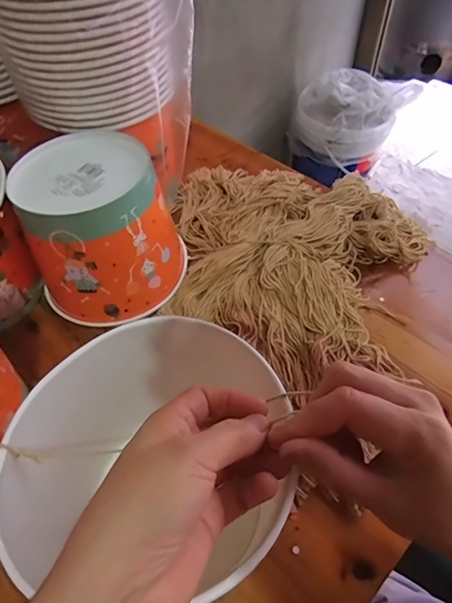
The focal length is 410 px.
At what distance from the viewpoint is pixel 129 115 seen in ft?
1.426

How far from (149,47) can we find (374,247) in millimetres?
305

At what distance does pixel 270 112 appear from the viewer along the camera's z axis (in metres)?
1.347

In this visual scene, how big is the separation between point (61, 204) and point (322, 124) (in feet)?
3.482

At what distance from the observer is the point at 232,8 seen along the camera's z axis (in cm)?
109.1

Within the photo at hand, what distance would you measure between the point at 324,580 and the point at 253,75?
129.3cm

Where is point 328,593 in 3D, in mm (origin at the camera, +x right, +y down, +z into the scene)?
(74, 209, 297)

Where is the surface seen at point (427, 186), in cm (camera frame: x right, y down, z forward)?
(77.5, -44.2, 159.5)

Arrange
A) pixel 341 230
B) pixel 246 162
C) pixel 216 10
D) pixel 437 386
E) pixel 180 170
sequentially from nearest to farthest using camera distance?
pixel 437 386
pixel 341 230
pixel 180 170
pixel 246 162
pixel 216 10

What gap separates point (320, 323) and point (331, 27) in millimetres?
1289

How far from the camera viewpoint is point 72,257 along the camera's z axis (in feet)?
1.222

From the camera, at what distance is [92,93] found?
1.349 feet

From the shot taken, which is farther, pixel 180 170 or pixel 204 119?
pixel 204 119

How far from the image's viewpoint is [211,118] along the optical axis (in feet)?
3.908

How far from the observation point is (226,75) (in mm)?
1182

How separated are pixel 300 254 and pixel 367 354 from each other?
0.125 m

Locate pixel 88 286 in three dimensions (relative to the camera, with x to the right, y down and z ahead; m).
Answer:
(-0.132, -0.014, 0.399)

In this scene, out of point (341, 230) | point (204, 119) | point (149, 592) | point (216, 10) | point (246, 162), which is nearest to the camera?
point (149, 592)

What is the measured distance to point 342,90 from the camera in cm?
121.1

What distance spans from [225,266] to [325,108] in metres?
0.980

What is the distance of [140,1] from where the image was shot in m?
0.366

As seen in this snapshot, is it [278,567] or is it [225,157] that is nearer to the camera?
[278,567]

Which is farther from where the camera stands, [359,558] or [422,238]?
[422,238]
